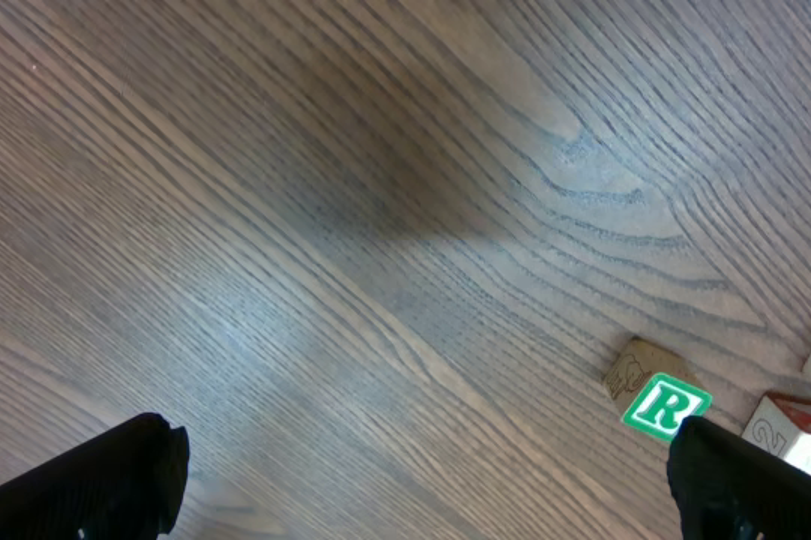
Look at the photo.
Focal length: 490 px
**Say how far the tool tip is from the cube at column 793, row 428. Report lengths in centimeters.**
22.1

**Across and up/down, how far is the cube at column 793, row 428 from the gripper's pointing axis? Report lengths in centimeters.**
right 17.7, down 9.1

